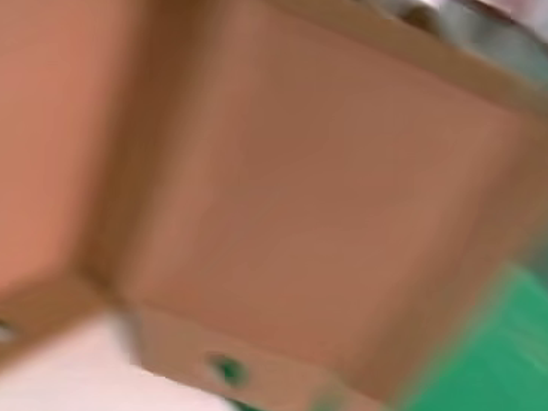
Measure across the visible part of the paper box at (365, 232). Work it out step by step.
Physical size ≈ 21.2 cm
Opposite edges: (172, 150), (489, 285)
Size in the image = √((489 − 172)² + (285 − 150)²) = 345 px
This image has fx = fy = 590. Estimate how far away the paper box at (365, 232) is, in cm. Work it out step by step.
Distance = focal length × physical size / size in the image = 590 × 21.2 / 345 = 36.3 cm
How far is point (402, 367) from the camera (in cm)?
40.6
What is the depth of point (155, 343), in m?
0.413
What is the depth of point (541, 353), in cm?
70.5
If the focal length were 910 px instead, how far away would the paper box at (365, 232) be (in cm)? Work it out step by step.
Distance = focal length × physical size / size in the image = 910 × 21.2 / 345 = 55.9 cm
